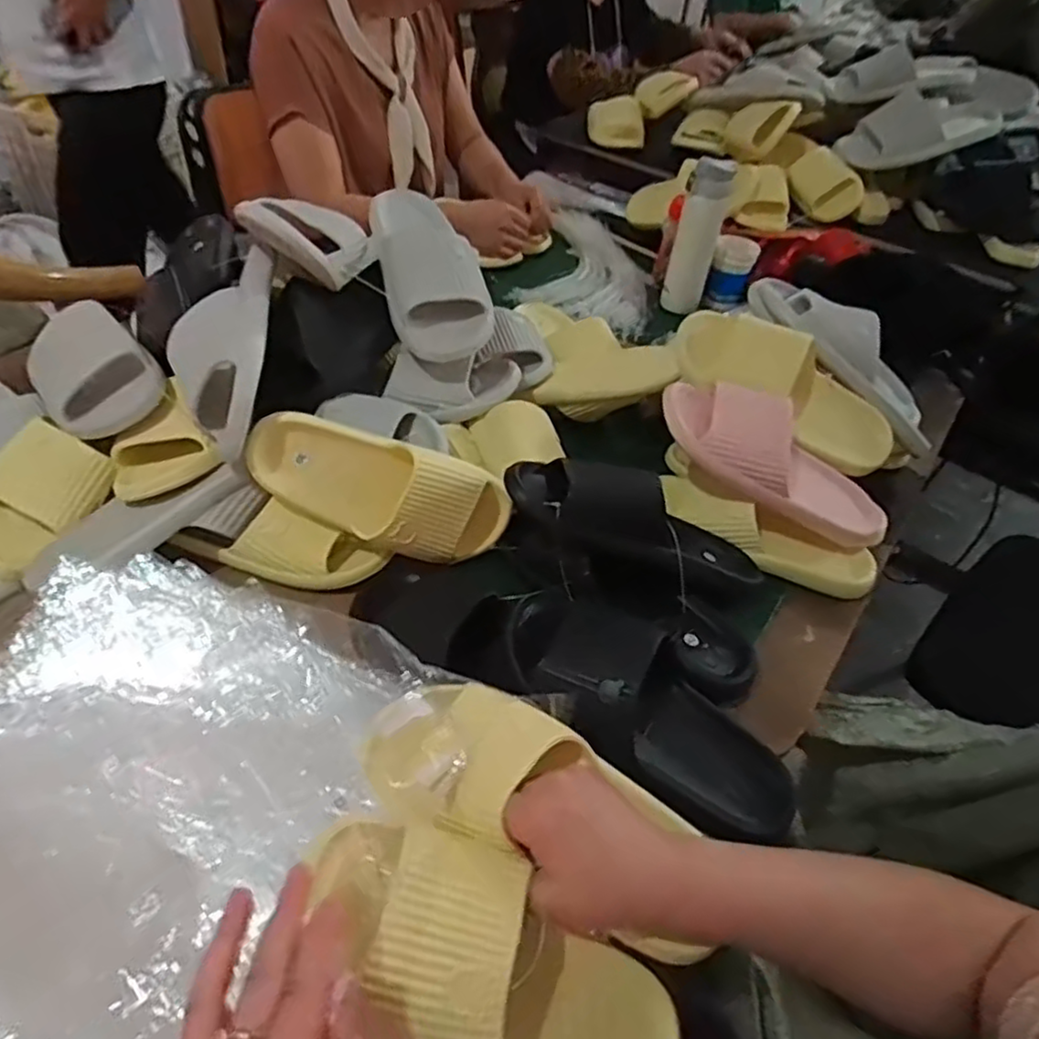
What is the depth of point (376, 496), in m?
0.625
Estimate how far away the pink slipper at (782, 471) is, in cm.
71.6
